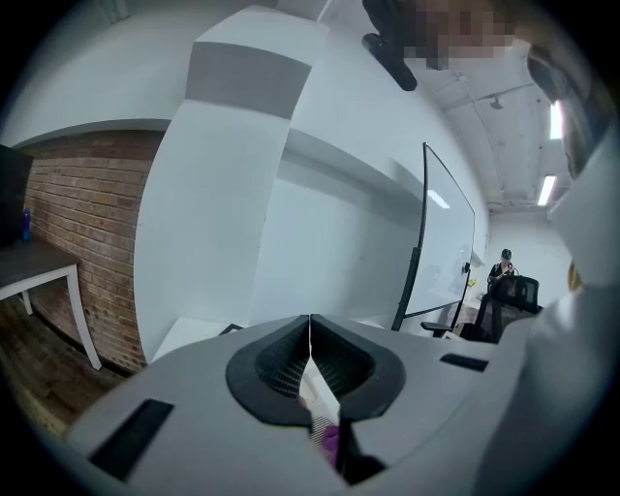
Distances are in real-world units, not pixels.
Q: distance between point (332,288) and point (289,160)? A rough figure will do.

67 cm

Please tell me the depth of point (222,179) as seen from the camera. A rough figure will do.

37 cm

Range to point (176,259)? A rough figure will do.

34 cm

Say the depth of point (332,288). A rough figure will do.

77 cm

Between point (222,179) and point (206,290), how far is it? A rough figure will do.

33 cm

Give me the depth of point (289,160). A rough figure will do.

60 cm

Give me the depth of point (273,234). A rough figure will do.

62 cm

How far away from the viewer does point (206,290) sit? A rough figure will do.

38 cm

